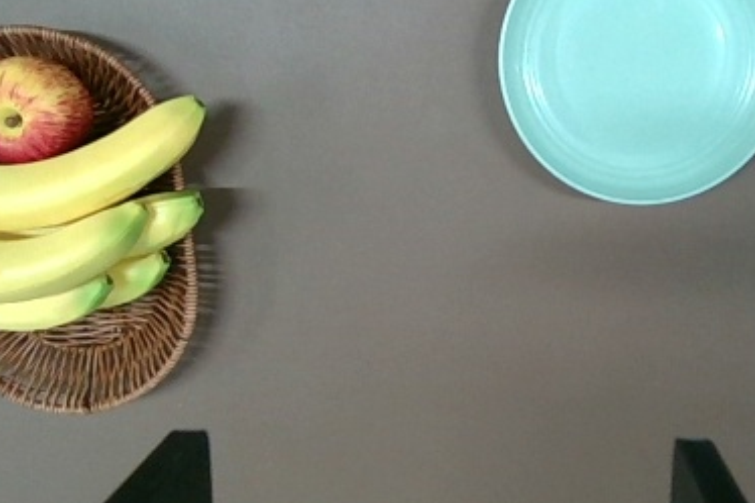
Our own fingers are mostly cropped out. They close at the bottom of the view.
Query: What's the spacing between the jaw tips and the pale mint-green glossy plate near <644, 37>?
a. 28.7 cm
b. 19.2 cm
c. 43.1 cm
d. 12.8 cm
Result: c
